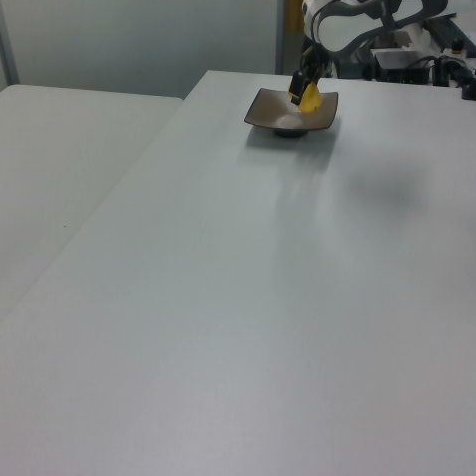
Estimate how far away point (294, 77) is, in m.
1.36
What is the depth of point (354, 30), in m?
1.11
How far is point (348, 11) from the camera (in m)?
1.11
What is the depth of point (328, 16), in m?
1.14
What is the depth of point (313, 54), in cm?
132.7
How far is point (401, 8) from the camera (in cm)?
103.5
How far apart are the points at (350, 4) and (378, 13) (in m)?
0.08
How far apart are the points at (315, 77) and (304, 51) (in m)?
0.13
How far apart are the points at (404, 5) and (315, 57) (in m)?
0.31
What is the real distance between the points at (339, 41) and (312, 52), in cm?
19.0
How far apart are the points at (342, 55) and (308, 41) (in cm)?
16.9
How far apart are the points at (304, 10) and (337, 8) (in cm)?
22.1
